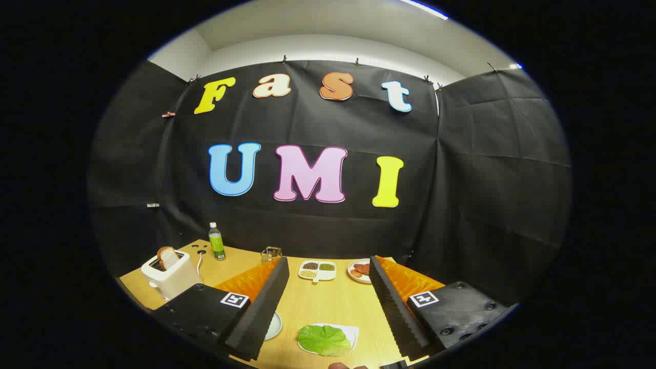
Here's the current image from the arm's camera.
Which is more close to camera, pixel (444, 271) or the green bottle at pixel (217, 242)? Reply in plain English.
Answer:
Depth-wise, of pixel (444, 271) and the green bottle at pixel (217, 242), the nearer is the green bottle at pixel (217, 242).
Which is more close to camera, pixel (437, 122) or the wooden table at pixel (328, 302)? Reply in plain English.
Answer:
Depth-wise, of pixel (437, 122) and the wooden table at pixel (328, 302), the nearer is the wooden table at pixel (328, 302).
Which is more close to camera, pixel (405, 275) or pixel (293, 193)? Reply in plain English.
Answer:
Depth-wise, of pixel (405, 275) and pixel (293, 193), the nearer is pixel (405, 275).
